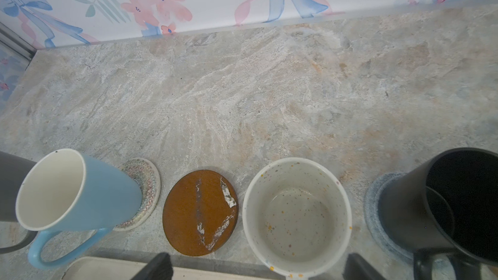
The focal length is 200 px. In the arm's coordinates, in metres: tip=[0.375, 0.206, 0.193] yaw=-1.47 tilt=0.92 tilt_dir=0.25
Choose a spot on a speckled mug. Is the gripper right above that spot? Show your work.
Speckled mug: at (296, 202)
Where the gripper would land: (273, 258)
Offset right in the image ≈ 0.022 m
Offset up in the image ≈ 0.055 m
Image right, in the arm's axes = (cos(yaw), sin(yaw)) = (cos(-1.47), sin(-1.47)) = (0.101, -0.995)
Image up, in the arm's axes = (-sin(yaw), cos(yaw)) = (0.995, 0.101)
Move = offset right × image right + offset up × image up = 0.022 × (0.101, -0.995) + 0.055 × (0.995, 0.101) = (0.057, -0.016) m
Goal = tip + move = (0.375, 0.206) + (0.057, -0.016) = (0.432, 0.190) m
Length of the move = √(0.057² + (-0.016)²) = 0.059 m
Lined up (within 0.02 m)? 0.059 ≥ 0.02, so no
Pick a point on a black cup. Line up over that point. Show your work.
Black cup: at (468, 208)
Where the gripper would land: (273, 258)
Offset right in the image ≈ 0.196 m
Offset up in the image ≈ 0.040 m
Image right, in the arm's axes = (cos(yaw), sin(yaw)) = (cos(-1.47), sin(-1.47)) = (0.101, -0.995)
Image up, in the arm's axes = (-sin(yaw), cos(yaw)) = (0.995, 0.101)
Move = offset right × image right + offset up × image up = 0.196 × (0.101, -0.995) + 0.040 × (0.995, 0.101) = (0.060, -0.191) m
Goal = tip + move = (0.375, 0.206) + (0.060, -0.191) = (0.435, 0.015) m
Length of the move = √(0.060² + (-0.191)²) = 0.200 m
Lined up already (within 0.02 m)? 0.200 ≥ 0.02, so no
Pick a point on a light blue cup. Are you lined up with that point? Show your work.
Light blue cup: at (60, 203)
Where the gripper would land: (273, 258)
Offset right in the image ≈ -0.270 m
Offset up in the image ≈ 0.056 m
Image right, in the arm's axes = (cos(yaw), sin(yaw)) = (cos(-1.47), sin(-1.47)) = (0.101, -0.995)
Image up, in the arm's axes = (-sin(yaw), cos(yaw)) = (0.995, 0.101)
Move = offset right × image right + offset up × image up = -0.270 × (0.101, -0.995) + 0.056 × (0.995, 0.101) = (0.028, 0.274) m
Goal = tip + move = (0.375, 0.206) + (0.028, 0.274) = (0.403, 0.480) m
Length of the move = √(0.028² + 0.274²) = 0.275 m
Lined up (within 0.02 m)? 0.275 ≥ 0.02, so no
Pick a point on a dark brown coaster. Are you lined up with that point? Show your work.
Dark brown coaster: at (200, 208)
Where the gripper would land: (273, 258)
Offset right in the image ≈ -0.110 m
Offset up in the image ≈ 0.055 m
Image right, in the arm's axes = (cos(yaw), sin(yaw)) = (cos(-1.47), sin(-1.47)) = (0.101, -0.995)
Image up, in the arm's axes = (-sin(yaw), cos(yaw)) = (0.995, 0.101)
Move = offset right × image right + offset up × image up = -0.110 × (0.101, -0.995) + 0.055 × (0.995, 0.101) = (0.044, 0.115) m
Goal = tip + move = (0.375, 0.206) + (0.044, 0.115) = (0.419, 0.321) m
Length of the move = √(0.044² + 0.115²) = 0.123 m
Lined up (within 0.02 m)? 0.123 ≥ 0.02, so no
